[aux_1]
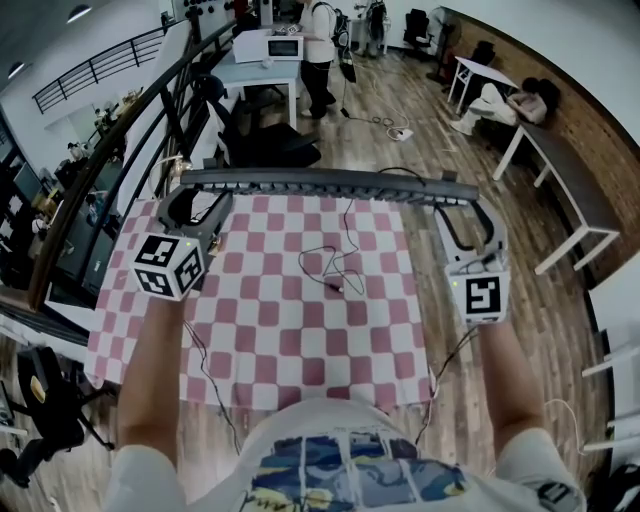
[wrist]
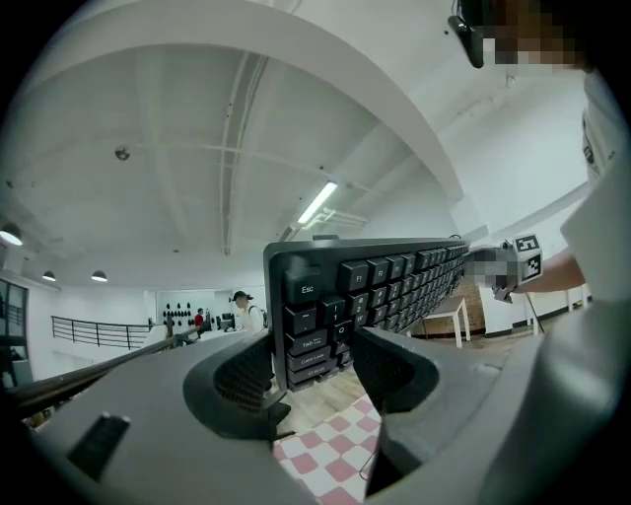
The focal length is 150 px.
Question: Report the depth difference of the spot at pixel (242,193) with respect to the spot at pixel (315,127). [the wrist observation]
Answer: About 0.98 metres.

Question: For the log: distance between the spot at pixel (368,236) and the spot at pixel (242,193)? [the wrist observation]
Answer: About 3.07 metres.

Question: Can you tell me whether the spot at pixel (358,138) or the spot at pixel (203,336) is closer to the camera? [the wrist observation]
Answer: The spot at pixel (203,336).

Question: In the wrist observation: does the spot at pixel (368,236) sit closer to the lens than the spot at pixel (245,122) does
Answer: No.

